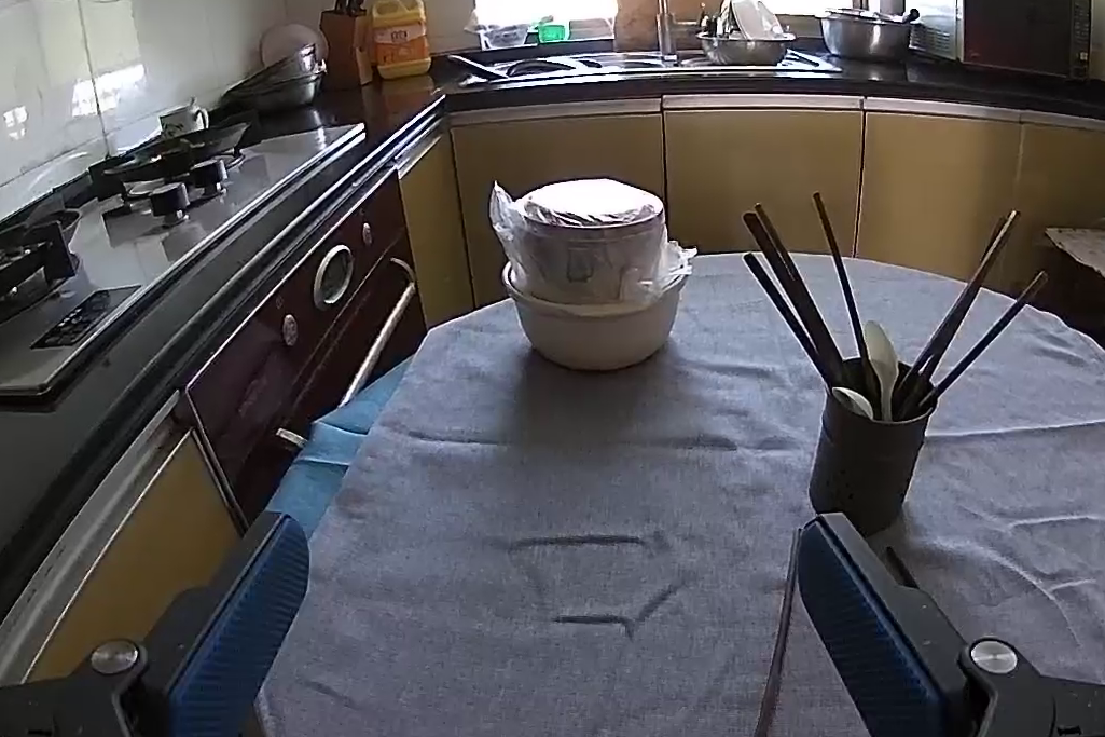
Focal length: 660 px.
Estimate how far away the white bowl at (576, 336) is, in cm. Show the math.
Real size ≈ 14.6 cm
Opposite edges: (517, 315), (672, 324)
Size in pixels = sqrt((672 - 517)^2 + (324 - 315)^2) = 155 px
Distance from the camera = focal length * real size / size in pixels = 660 * 14.6 / 155 = 62.2 cm
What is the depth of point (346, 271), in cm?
73.3
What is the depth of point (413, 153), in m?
1.015
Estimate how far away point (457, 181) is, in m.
1.292
